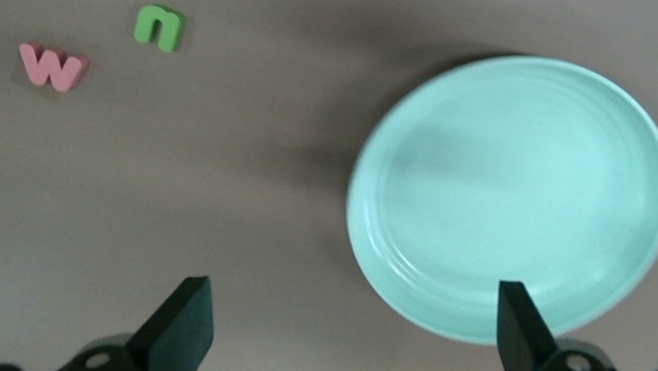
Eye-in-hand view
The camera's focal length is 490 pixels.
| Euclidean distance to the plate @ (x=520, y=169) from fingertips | 178 mm. |
